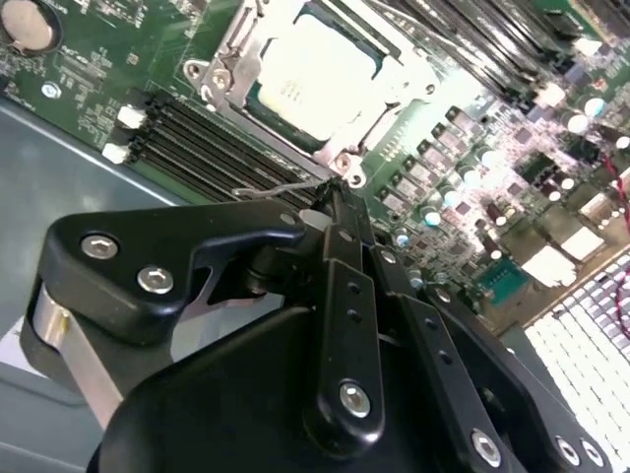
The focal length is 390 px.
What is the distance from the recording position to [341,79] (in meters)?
0.174

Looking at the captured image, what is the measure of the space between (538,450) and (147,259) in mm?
89

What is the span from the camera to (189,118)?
0.189 meters

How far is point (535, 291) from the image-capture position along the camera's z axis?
0.216 metres

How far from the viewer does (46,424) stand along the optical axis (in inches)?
4.06

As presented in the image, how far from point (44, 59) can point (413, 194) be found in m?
0.191

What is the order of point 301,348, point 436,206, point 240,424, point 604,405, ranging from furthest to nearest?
point 436,206, point 604,405, point 301,348, point 240,424

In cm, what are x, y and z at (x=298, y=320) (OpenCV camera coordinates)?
(-0.3, 1.9, 8.7)

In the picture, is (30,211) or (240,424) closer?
(240,424)

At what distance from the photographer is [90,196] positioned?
18.5 centimetres

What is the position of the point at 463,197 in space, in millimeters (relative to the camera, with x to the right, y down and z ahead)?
(81, -19, 212)

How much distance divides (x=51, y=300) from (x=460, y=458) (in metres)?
0.078

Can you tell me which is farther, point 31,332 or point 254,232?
point 254,232

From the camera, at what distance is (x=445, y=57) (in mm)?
175

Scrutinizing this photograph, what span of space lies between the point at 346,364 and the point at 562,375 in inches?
6.38

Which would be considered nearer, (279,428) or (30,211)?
(279,428)

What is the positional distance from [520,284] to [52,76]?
0.268 meters

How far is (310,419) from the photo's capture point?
0.207 feet

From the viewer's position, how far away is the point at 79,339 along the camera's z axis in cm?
7.1

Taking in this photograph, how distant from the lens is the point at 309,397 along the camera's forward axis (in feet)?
0.215

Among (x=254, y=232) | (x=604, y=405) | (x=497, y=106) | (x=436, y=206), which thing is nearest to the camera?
(x=254, y=232)

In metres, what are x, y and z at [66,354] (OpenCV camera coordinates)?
(-0.049, 0.024, 0.076)

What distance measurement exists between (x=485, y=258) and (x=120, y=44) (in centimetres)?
22.3
